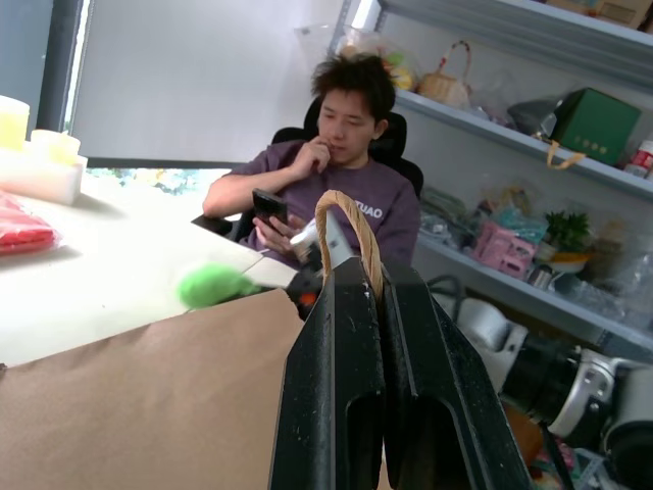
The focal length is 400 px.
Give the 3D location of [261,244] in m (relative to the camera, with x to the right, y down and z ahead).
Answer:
(-0.149, -0.006, 0.939)

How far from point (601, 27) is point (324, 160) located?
3.159 ft

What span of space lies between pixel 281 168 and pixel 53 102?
1.679ft

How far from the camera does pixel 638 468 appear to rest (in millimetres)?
258

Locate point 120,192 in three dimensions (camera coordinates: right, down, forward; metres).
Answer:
(-0.361, -0.096, 0.706)

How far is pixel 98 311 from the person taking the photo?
0.400 meters

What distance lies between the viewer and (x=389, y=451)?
2.56 inches

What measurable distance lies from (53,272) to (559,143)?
138.2 centimetres

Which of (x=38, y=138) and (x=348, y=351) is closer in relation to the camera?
(x=348, y=351)

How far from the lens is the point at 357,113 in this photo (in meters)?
0.925

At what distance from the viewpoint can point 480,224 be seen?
1.535 metres

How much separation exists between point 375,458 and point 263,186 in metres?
0.940

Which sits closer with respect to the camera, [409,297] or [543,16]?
[409,297]

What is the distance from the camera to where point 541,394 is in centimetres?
30.0

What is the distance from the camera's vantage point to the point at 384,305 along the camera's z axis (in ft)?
0.248

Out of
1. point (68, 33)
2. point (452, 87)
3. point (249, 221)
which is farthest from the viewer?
point (452, 87)

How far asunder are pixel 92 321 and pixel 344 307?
391 mm

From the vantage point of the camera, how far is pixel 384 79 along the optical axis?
92.0 cm

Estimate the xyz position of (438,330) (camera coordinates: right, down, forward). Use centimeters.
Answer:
(1.9, 1.4, 6.7)

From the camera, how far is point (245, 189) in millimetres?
1002

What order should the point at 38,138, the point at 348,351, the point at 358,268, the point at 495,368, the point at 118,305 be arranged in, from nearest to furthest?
the point at 348,351 < the point at 358,268 < the point at 495,368 < the point at 118,305 < the point at 38,138

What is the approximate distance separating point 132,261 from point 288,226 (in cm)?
42.8

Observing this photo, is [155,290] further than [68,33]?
No
